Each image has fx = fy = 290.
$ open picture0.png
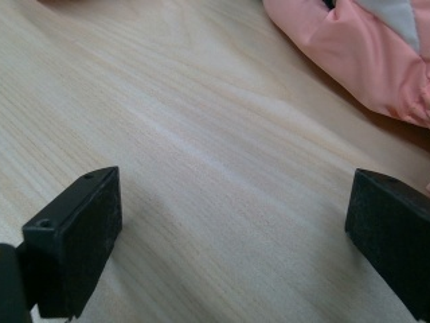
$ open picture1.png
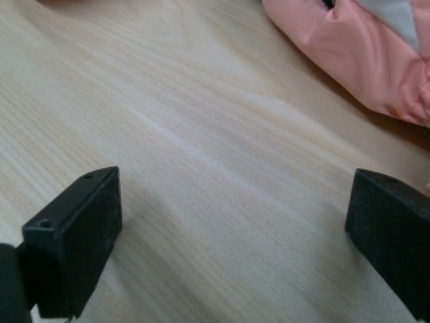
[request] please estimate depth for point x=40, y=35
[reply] In camera coordinates, point x=40, y=35 has a depth of 15.0 centimeters.
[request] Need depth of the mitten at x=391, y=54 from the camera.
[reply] As far as I can tell, the mitten at x=391, y=54 is 10.1 centimeters from the camera.
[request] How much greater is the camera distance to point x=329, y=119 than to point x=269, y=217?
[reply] The front-to-back separation from point x=269, y=217 back to point x=329, y=119 is 2.2 centimeters.
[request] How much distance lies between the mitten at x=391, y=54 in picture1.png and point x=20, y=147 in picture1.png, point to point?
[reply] The mitten at x=391, y=54 in picture1.png and point x=20, y=147 in picture1.png sit about 14.4 centimeters from each other.
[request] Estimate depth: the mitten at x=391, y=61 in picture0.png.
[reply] Looking through the camera, the mitten at x=391, y=61 in picture0.png is about 10.2 centimeters away.
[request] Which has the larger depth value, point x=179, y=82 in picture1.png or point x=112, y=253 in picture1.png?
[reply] Between point x=179, y=82 in picture1.png and point x=112, y=253 in picture1.png, the object deeper in the scene is point x=179, y=82 in picture1.png.
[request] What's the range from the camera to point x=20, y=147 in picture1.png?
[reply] The depth of point x=20, y=147 in picture1.png is 11.7 centimeters.
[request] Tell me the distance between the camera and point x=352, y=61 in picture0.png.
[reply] Relative to the camera, point x=352, y=61 in picture0.png sits at a depth of 11.0 centimeters.
